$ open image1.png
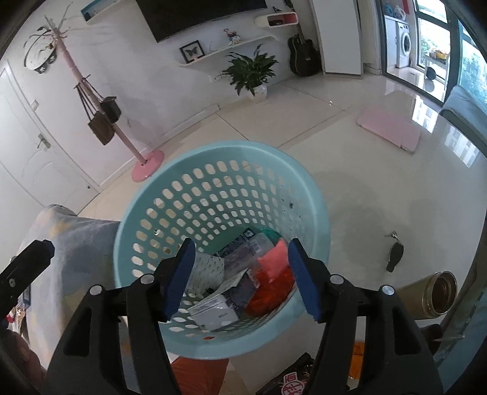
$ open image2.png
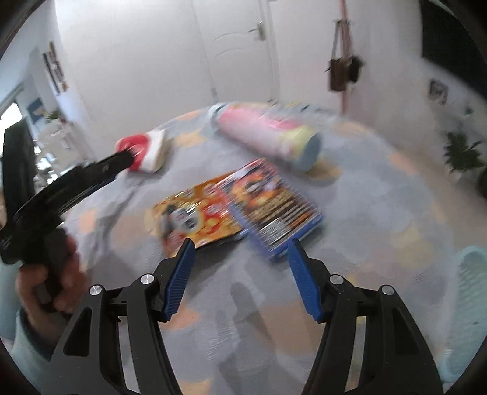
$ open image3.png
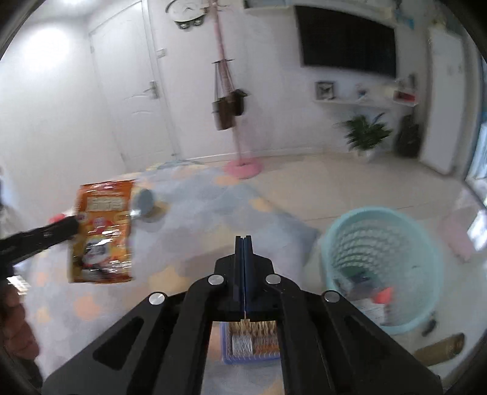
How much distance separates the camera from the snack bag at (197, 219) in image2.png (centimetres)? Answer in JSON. {"answer_cm": 17.1}
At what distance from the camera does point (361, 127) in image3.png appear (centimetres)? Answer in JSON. {"answer_cm": 133.4}
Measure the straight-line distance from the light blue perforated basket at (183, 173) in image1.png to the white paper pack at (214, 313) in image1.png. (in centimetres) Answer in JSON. {"answer_cm": 20.7}
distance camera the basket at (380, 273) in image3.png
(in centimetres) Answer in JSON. {"answer_cm": 36.8}
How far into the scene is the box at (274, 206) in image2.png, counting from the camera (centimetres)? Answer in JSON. {"answer_cm": 16.0}
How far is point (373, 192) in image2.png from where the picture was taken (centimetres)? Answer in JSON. {"answer_cm": 17.7}
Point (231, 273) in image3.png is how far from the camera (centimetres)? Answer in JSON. {"answer_cm": 8.6}
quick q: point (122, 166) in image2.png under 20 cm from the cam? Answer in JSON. {"answer": true}
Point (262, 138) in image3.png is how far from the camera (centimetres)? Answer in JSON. {"answer_cm": 177.0}
